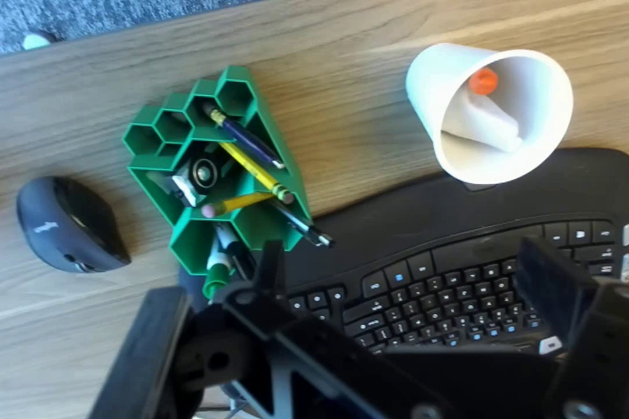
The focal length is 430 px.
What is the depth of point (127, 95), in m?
0.33
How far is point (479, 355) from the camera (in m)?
0.10
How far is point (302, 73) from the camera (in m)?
0.34
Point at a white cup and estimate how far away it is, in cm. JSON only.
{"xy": [532, 95], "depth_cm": 28.0}
